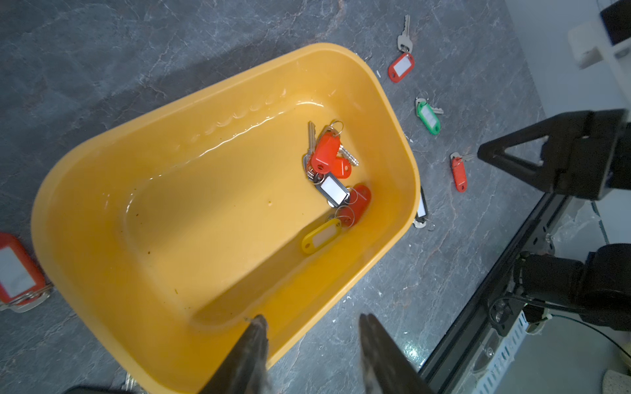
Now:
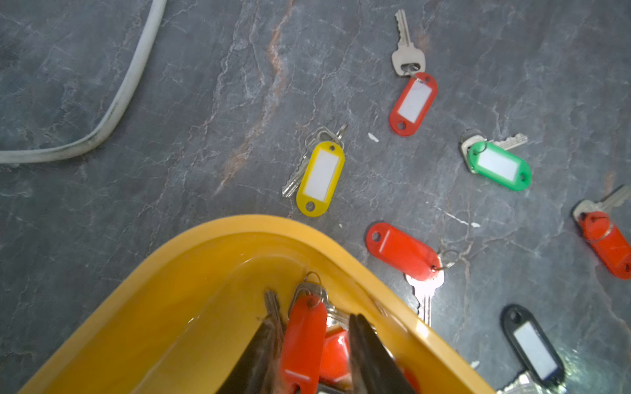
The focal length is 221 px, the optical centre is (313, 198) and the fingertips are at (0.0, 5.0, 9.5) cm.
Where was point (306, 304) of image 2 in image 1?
[331, 134]
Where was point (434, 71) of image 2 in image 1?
[414, 56]
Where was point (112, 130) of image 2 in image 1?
out of view
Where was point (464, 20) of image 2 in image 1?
[434, 39]
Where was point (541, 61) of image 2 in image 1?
[459, 80]
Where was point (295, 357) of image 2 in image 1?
[321, 155]
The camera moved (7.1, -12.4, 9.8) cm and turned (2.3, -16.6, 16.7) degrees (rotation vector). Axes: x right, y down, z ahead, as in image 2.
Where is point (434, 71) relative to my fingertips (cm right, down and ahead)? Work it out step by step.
Match in image 1: (414, 56)
Lens distortion: small, but non-square pixels can throw off triangulation
Depth ≈ 16.7 cm
Right of the camera ≈ 9.2 cm
Down from the camera ≈ -9.1 cm
From the fingertips = (right, down, depth) - fingertips = (9.2, -9.1, 16.7) - (0.0, 5.0, 9.5) = (9.2, -14.1, 7.2) cm
Between the fingers? no
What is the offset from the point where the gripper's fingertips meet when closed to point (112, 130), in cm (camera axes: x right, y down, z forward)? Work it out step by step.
Match in image 1: out of view, so can't triangulate
Depth ≈ 14.1 cm
Right of the camera ≈ -12.9 cm
Down from the camera ≈ -4.1 cm
From the fingertips = (right, down, depth) - fingertips = (-12.9, -4.1, 14.1) - (0.0, 5.0, 9.5) = (-12.9, -9.1, 4.6) cm
Between the fingers? no
